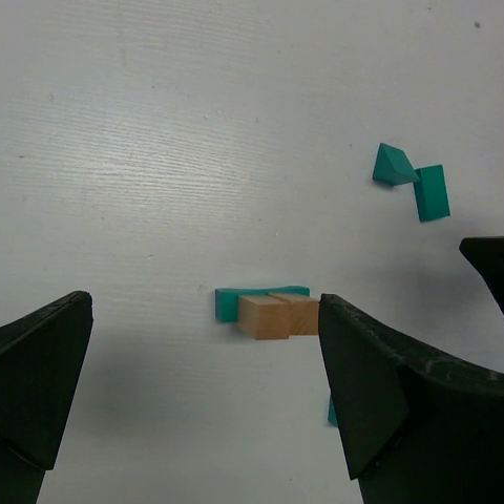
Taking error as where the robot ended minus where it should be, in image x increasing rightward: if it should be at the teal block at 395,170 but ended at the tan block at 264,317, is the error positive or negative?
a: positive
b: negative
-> b
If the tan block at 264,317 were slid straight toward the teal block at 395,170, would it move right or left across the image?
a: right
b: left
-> a
